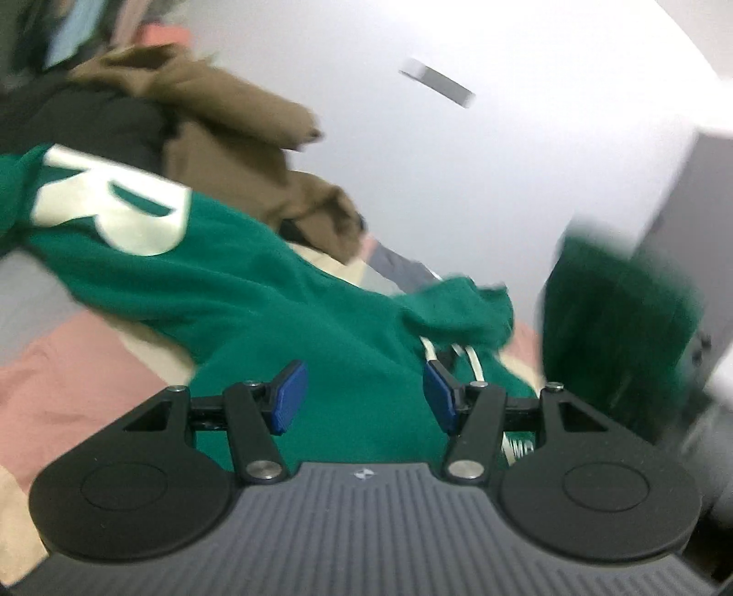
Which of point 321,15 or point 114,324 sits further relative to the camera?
point 321,15

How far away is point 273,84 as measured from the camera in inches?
58.81

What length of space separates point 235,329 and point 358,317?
22.1 centimetres

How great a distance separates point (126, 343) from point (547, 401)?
1.134 ft

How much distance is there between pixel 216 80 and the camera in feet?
1.300

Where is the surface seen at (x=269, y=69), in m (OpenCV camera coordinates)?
(-0.494, -1.101, 1.461)

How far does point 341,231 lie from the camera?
63.2 centimetres

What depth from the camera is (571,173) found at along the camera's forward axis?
4.609ft

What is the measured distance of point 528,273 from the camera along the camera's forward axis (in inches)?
64.80

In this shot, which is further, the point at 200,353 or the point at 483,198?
the point at 483,198

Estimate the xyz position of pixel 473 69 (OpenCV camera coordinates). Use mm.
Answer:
(493, -994, 1311)

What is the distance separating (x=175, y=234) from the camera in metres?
0.325

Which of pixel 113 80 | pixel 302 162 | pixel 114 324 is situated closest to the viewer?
pixel 114 324

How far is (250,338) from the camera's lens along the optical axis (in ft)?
0.979

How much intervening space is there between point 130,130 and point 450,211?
145.7 centimetres

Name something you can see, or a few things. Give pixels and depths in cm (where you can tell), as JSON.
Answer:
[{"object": "plain white wall", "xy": [458, 160], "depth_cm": 150.5}, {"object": "crumpled brown garment", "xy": [220, 119], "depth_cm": 41.3}, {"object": "black garment", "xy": [77, 123]}, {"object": "white drawcord", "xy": [472, 361], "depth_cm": 53.1}, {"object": "blurred dark green ribbed cuff", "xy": [614, 321]}, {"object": "grey door", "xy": [696, 220]}]

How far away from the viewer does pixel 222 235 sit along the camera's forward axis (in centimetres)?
36.6

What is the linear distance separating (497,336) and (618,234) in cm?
143.5
